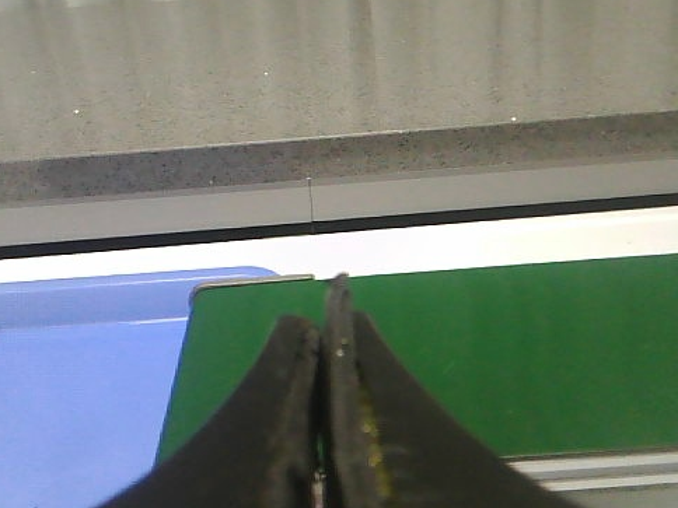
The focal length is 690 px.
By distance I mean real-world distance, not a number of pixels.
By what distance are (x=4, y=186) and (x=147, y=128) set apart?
129 millimetres

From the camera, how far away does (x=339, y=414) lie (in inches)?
3.38

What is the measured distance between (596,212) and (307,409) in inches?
23.21

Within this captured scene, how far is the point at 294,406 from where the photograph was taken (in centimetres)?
8.5

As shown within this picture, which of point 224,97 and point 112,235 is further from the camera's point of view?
point 224,97

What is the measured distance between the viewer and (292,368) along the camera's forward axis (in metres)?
0.093

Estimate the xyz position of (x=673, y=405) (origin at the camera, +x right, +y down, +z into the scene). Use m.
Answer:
(0.156, 0.070, 0.336)

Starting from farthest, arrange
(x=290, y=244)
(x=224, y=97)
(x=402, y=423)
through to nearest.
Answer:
(x=224, y=97) > (x=290, y=244) > (x=402, y=423)

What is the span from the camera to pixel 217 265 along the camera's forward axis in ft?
1.923

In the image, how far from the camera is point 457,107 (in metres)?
0.611

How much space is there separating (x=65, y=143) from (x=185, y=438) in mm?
353

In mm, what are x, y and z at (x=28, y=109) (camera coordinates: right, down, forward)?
(-307, -143, 667)

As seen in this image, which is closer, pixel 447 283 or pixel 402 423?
pixel 402 423

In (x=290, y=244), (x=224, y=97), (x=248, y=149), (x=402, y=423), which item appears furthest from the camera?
(x=224, y=97)

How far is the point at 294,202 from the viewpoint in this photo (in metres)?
0.608

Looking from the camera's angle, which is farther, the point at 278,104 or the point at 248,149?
the point at 278,104

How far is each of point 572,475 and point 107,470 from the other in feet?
0.833

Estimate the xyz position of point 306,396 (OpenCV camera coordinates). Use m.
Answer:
(-0.004, 0.018, 0.091)

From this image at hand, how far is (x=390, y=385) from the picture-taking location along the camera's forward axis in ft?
0.288

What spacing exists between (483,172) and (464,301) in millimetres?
219

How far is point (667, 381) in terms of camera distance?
1.144ft

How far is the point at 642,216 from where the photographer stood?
616mm

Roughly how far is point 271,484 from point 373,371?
0.085 ft
